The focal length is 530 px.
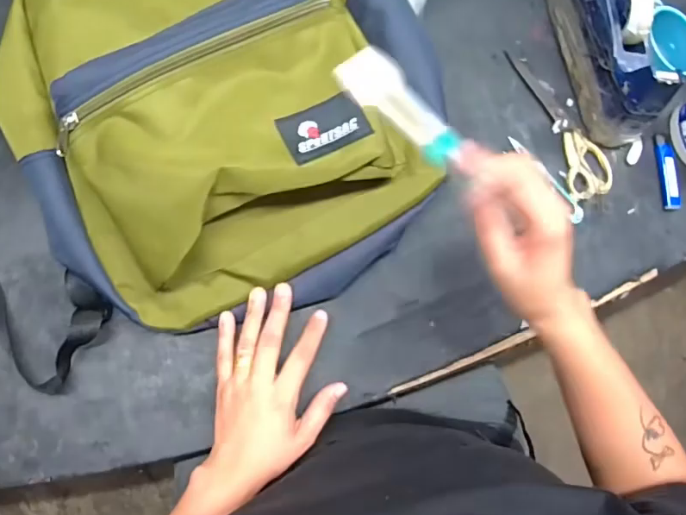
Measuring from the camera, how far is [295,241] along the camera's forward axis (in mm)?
415

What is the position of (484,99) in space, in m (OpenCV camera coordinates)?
(0.144, -0.151, 0.497)

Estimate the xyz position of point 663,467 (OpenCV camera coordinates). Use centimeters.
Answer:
(25.0, 15.8, 32.6)

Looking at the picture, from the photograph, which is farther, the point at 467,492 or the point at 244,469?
the point at 244,469

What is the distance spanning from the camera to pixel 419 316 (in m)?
0.46

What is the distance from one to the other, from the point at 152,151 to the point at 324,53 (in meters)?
0.15

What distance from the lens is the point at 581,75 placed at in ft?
1.60

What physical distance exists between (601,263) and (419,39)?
0.27 m

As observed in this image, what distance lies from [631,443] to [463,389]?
219 millimetres

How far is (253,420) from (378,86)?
0.26 metres

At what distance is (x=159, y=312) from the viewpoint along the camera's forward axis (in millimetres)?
412

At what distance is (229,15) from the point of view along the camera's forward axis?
362 mm

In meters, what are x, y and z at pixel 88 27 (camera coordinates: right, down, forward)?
(-0.209, -0.195, 0.380)

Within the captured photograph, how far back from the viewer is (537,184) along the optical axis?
0.32 metres

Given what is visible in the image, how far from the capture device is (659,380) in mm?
1369

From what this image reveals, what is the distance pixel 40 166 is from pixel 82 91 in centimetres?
9.6

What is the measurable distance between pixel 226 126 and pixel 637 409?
1.209 feet

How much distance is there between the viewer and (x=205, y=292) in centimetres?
41.3

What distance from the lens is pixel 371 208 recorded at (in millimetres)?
421
